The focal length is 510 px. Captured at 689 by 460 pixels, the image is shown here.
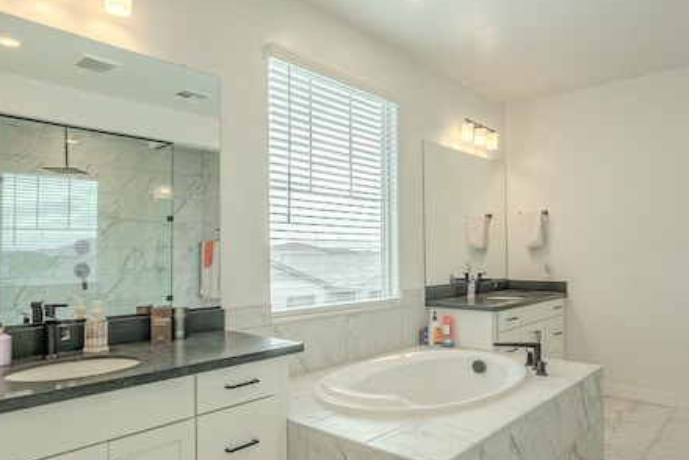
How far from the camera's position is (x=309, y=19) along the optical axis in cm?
289

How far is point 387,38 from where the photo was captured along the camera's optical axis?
3340 mm

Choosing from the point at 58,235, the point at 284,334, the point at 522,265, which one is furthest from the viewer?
the point at 522,265

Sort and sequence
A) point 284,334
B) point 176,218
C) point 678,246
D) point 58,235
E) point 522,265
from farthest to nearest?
1. point 522,265
2. point 678,246
3. point 284,334
4. point 176,218
5. point 58,235

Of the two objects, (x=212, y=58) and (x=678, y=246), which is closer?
(x=212, y=58)

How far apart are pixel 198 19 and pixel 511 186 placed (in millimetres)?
3283

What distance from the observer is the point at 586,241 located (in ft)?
14.1

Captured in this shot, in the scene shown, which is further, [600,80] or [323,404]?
[600,80]

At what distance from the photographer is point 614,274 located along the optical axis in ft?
13.6

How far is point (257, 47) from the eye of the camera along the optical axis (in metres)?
2.60

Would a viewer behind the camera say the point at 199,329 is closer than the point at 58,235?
No

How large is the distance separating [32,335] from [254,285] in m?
0.99

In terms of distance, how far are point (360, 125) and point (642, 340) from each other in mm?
2809

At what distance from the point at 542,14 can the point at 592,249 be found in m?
2.06

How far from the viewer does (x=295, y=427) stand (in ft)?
6.38

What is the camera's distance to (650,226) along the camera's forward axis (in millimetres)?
4008

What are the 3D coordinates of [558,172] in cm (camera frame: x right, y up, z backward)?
(183, 48, -447)

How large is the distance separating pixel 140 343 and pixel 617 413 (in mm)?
3413

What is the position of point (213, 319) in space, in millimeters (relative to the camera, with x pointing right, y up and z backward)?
(-595, -412, -2304)

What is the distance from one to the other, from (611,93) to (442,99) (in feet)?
4.71

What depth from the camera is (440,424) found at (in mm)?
1932

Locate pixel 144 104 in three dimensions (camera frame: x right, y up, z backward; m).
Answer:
(-0.83, 0.52, -2.15)

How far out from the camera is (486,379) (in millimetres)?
2915
